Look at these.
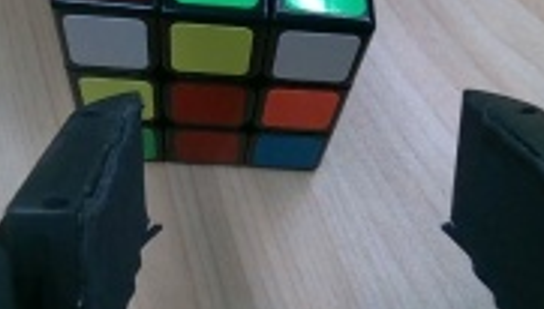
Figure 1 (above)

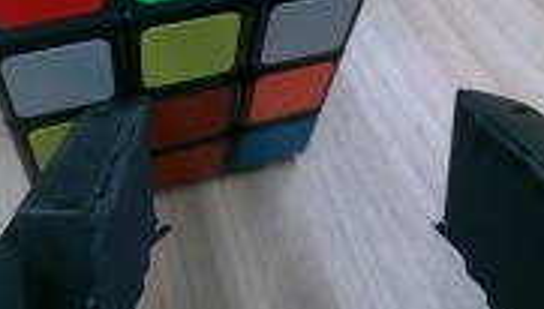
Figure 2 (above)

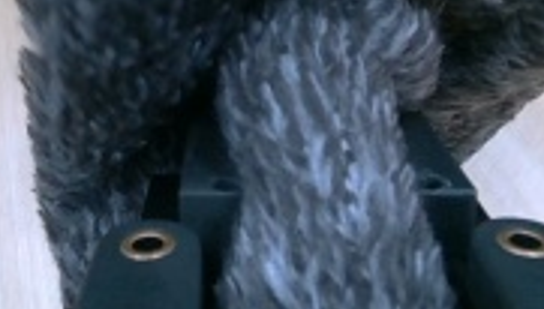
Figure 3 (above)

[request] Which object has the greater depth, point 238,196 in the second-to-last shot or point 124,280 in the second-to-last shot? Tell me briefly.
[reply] Probably point 238,196 in the second-to-last shot.
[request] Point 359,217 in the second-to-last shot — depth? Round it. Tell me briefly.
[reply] It's about 6in away.
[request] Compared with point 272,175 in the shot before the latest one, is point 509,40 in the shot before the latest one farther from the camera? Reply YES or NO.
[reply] YES.
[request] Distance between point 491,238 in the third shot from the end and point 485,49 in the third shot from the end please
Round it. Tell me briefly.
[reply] approx 4in
